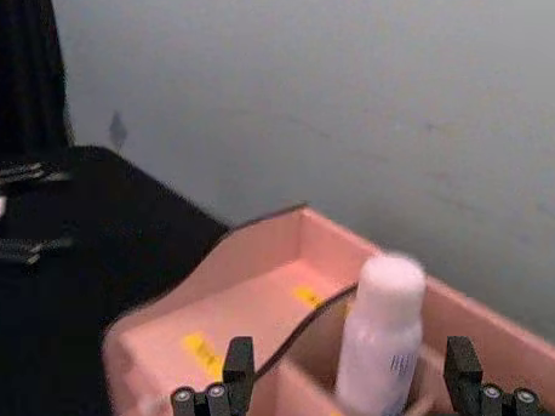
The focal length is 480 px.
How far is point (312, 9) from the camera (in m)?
0.463
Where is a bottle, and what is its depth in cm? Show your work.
Pixel: (379, 335)
Edge pixels: (341, 336), (421, 347)
Apparent size = sqrt((421 - 341)^2 + (347 - 336)^2) = 81 px
True size: about 4.4 cm
Distance from the camera = focal length * true size / apparent size = 480 * 4.4 / 81 = 26.1 cm
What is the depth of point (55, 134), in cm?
96.8
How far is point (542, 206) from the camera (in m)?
0.362
